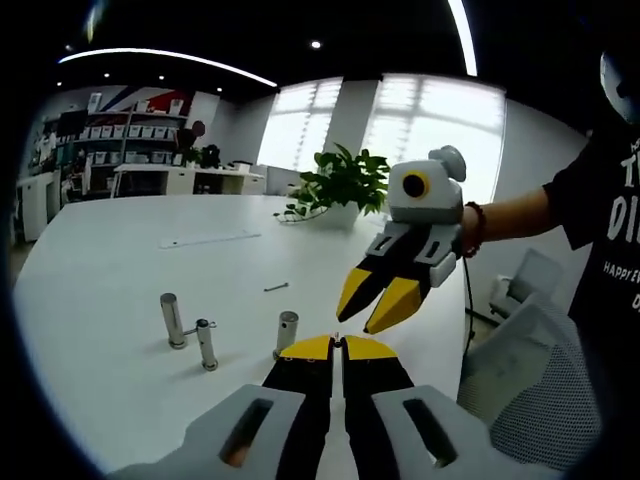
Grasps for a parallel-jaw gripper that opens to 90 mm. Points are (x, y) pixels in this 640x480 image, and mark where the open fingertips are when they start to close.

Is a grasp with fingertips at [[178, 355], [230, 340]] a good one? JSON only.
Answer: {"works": true}

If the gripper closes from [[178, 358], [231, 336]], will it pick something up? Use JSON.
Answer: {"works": true}

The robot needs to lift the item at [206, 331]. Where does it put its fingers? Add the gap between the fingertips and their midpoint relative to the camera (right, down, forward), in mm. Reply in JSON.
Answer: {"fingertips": [[171, 359], [236, 334]], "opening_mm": 78, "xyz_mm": [-123, 100, 159]}

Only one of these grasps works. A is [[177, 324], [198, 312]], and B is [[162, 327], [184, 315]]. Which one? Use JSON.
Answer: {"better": "B", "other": "finger_hits_object"}

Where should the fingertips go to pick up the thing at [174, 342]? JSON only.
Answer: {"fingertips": [[155, 323], [189, 318]]}

